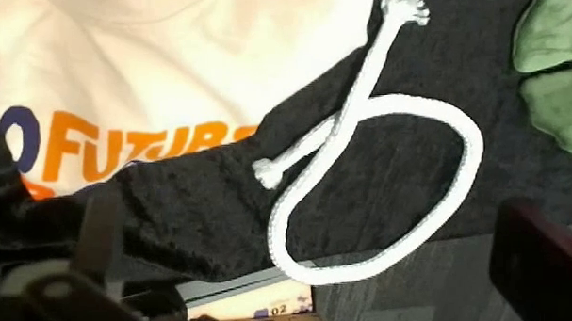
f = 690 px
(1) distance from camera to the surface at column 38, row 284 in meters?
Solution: Depth: 0.112 m.
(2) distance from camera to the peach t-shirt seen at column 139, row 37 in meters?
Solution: Depth: 0.315 m.
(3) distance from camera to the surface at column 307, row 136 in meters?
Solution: Depth: 0.520 m.
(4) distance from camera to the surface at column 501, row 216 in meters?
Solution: Depth: 0.169 m.
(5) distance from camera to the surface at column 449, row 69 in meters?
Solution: Depth: 0.539 m.
